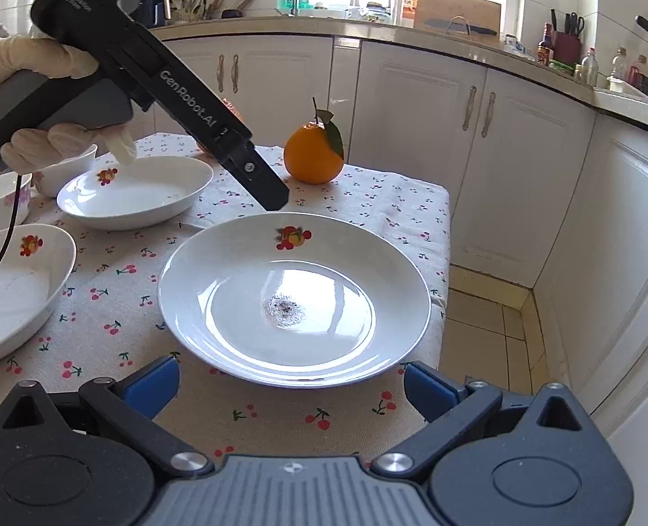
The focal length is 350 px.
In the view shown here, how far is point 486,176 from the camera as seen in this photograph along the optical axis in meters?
0.987

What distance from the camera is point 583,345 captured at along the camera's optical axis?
64.9 centimetres

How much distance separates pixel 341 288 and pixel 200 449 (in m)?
0.158

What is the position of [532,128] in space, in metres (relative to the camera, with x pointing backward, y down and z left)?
(-0.855, -0.405, -0.629)

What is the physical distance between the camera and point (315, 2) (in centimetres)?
129.5

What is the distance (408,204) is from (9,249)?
46.2cm

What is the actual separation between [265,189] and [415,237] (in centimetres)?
22.8

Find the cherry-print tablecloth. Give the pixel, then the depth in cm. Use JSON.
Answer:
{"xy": [108, 282], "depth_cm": 24.2}

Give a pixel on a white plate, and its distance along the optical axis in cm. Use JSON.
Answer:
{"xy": [221, 286], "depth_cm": 25.1}

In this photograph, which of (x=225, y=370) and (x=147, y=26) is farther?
(x=147, y=26)

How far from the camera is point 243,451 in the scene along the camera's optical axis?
15.4cm

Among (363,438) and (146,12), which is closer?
(363,438)

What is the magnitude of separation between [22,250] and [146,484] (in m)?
0.325

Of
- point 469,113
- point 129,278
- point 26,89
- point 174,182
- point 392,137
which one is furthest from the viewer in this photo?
point 392,137

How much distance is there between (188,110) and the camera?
0.455ft

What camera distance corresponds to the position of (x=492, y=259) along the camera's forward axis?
44.23 inches

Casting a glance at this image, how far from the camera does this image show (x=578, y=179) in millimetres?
865

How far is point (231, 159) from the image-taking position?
0.528 ft

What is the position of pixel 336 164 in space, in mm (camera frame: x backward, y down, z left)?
(-433, -125, -17)
